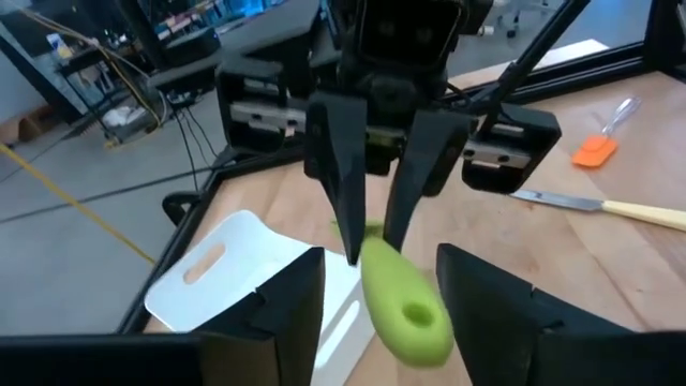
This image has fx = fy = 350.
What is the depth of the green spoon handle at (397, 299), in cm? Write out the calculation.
Actual size ~ 1.6 cm
Endpoints: (371, 321), (425, 278)
Size in pixels = sqrt((425 - 371)**2 + (321 - 278)**2) = 69 px
Depth = focal length * actual size / size in pixels = 350 * 1.6 / 69 = 8.1 cm
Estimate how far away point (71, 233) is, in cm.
255.1
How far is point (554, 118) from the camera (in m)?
0.175
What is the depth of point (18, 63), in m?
3.954
